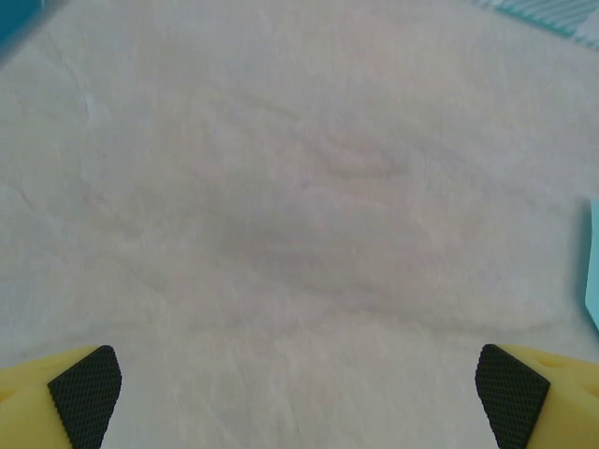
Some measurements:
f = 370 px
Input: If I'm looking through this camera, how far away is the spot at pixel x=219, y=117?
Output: Depth: 0.292 m.
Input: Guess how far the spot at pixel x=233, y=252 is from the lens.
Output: I'd estimate 0.251 m.
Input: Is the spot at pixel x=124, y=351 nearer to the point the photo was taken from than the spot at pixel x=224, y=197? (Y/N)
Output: Y
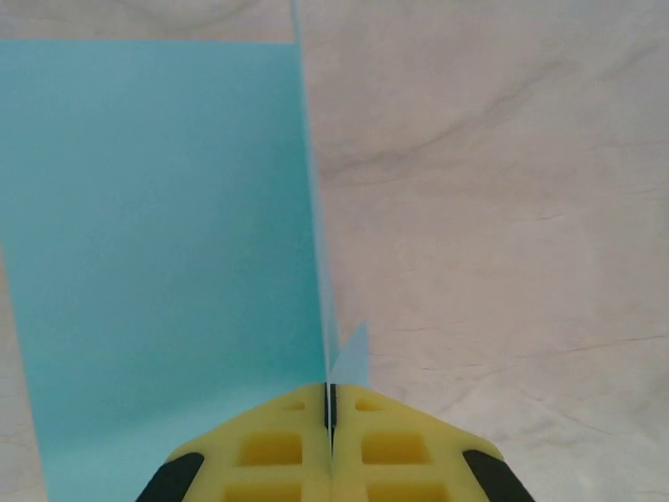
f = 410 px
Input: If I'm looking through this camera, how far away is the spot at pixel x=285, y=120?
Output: Depth: 0.253 m.
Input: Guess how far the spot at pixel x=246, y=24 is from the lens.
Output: I'd estimate 0.260 m.
